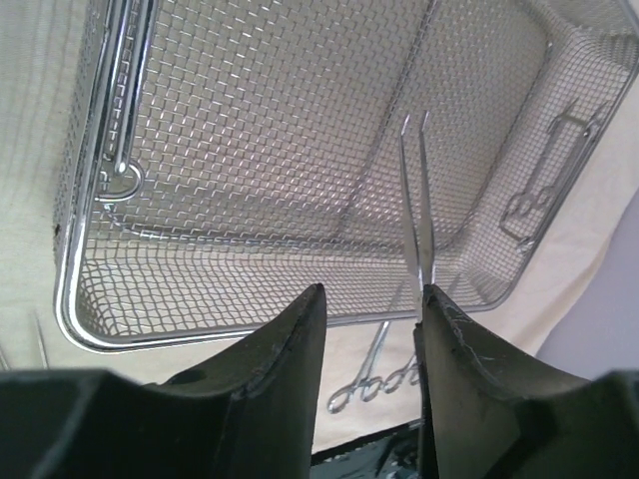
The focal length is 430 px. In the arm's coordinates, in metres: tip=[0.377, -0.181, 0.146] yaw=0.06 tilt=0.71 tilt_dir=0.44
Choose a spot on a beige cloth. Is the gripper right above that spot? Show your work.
Beige cloth: pixel (15, 42)
Going straight down, the gripper lands at: (223, 162)
Gap right in the image ≈ -0.065 m
Gap up in the image ≈ 0.070 m
Image right, in the arm's axes = (cos(yaw), sin(yaw)) = (cos(0.06), sin(0.06)) = (0.998, 0.060)
Image up, in the arm's axes = (-sin(yaw), cos(yaw)) = (-0.060, 0.998)
Move = gap right · image right + gap up · image up = -0.065 · (0.998, 0.060) + 0.070 · (-0.060, 0.998) = (-0.069, 0.066) m
New position = tip + move = (0.377, -0.181) + (-0.069, 0.066) = (0.308, -0.115) m
Distance to move = √((-0.069)² + 0.066²) = 0.095 m
Lined up (within 0.02 m)? 0.095 ≥ 0.02, so no
